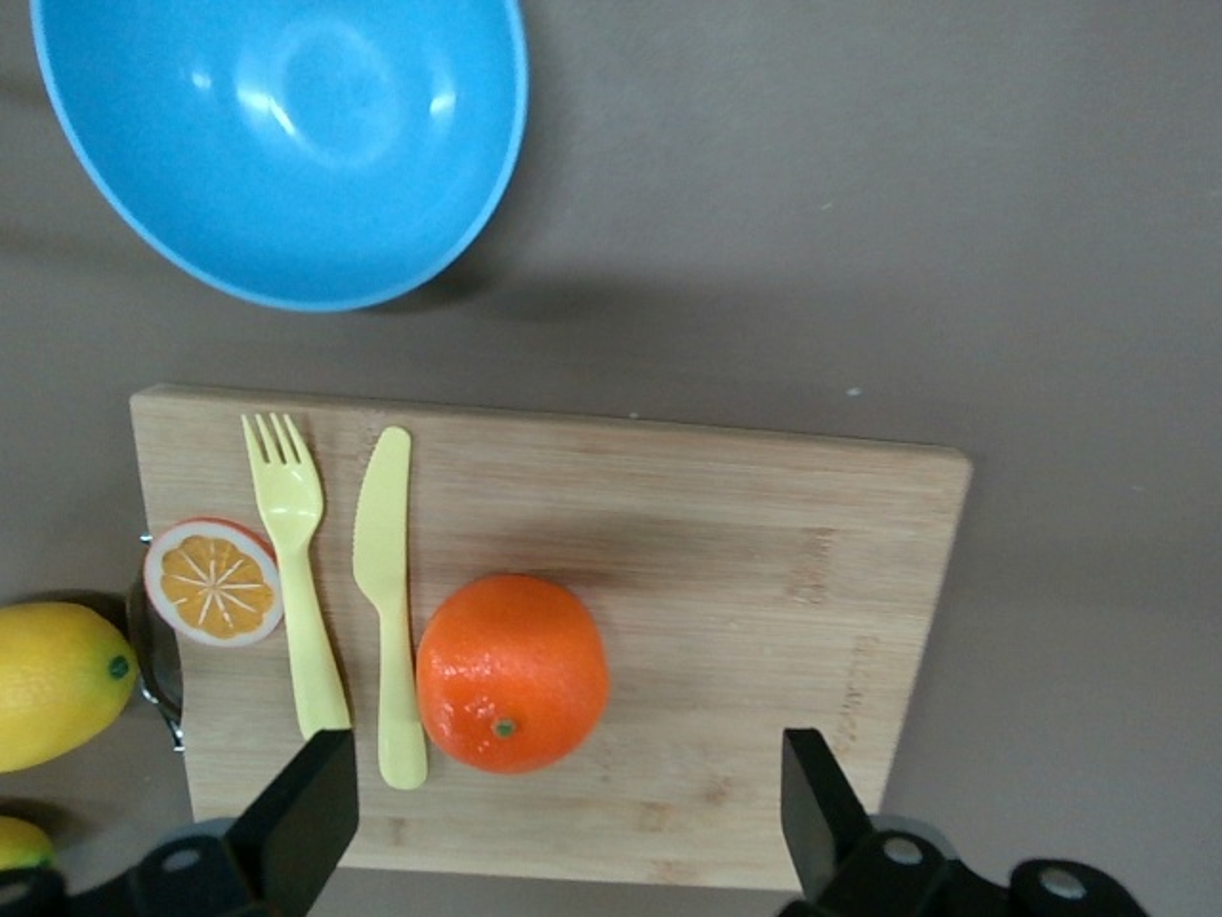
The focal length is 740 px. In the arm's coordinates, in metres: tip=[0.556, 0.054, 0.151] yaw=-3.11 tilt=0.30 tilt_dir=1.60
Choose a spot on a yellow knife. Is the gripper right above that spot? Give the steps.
Yellow knife: at (379, 539)
Where the gripper would land: (590, 486)
Offset right in the image ≈ -0.087 m
Offset up in the image ≈ -0.019 m
Image right, in the arm's axes = (cos(yaw), sin(yaw)) = (cos(-3.11), sin(-3.11)) = (-1.000, -0.032)
Image up, in the arm's axes = (-sin(yaw), cos(yaw)) = (0.032, -1.000)
Move = offset right · image right + offset up · image up = -0.087 · (-1.000, -0.032) + (-0.019) · (0.032, -1.000) = (0.086, 0.022) m
Target = tip + move = (0.556, 0.054) + (0.086, 0.022) = (0.642, 0.076) m
Distance to move = √(0.086² + 0.022²) = 0.089 m
Lined up (within 0.02 m)? 0.089 ≥ 0.02, so no
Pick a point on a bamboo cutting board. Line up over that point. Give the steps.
Bamboo cutting board: at (757, 572)
Where the gripper would land: (590, 486)
Offset right in the image ≈ 0.069 m
Offset up in the image ≈ -0.040 m
Image right, in the arm's axes = (cos(yaw), sin(yaw)) = (cos(-3.11), sin(-3.11)) = (-1.000, -0.032)
Image up, in the arm's axes = (-sin(yaw), cos(yaw)) = (0.032, -1.000)
Move = offset right · image right + offset up · image up = 0.069 · (-1.000, -0.032) + (-0.040) · (0.032, -1.000) = (-0.070, 0.038) m
Target = tip + move = (0.556, 0.054) + (-0.070, 0.038) = (0.486, 0.092) m
Distance to move = √((-0.070)² + 0.038²) = 0.080 m
Lined up before the move (within 0.02 m)? 0.080 ≥ 0.02, so no
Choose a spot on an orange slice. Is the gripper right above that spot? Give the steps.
Orange slice: at (210, 572)
Where the gripper would land: (590, 486)
Offset right in the image ≈ -0.157 m
Offset up in the image ≈ -0.032 m
Image right, in the arm's axes = (cos(yaw), sin(yaw)) = (cos(-3.11), sin(-3.11)) = (-1.000, -0.032)
Image up, in the arm's axes = (-sin(yaw), cos(yaw)) = (0.032, -1.000)
Move = offset right · image right + offset up · image up = -0.157 · (-1.000, -0.032) + (-0.032) · (0.032, -1.000) = (0.156, 0.037) m
Target = tip + move = (0.556, 0.054) + (0.156, 0.037) = (0.712, 0.091) m
Distance to move = √(0.156² + 0.037²) = 0.160 m
Lined up (within 0.02 m)? 0.160 ≥ 0.02, so no
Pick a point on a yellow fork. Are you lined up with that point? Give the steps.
Yellow fork: at (281, 467)
Where the gripper would land: (590, 486)
Offset right in the image ≈ -0.120 m
Offset up in the image ≈ 0.014 m
Image right, in the arm's axes = (cos(yaw), sin(yaw)) = (cos(-3.11), sin(-3.11)) = (-1.000, -0.032)
Image up, in the arm's axes = (-sin(yaw), cos(yaw)) = (0.032, -1.000)
Move = offset right · image right + offset up · image up = -0.120 · (-1.000, -0.032) + 0.014 · (0.032, -1.000) = (0.120, -0.010) m
Target = tip + move = (0.556, 0.054) + (0.120, -0.010) = (0.676, 0.044) m
Distance to move = √(0.120² + (-0.010)²) = 0.120 m
Lined up (within 0.02 m)? 0.120 ≥ 0.02, so no
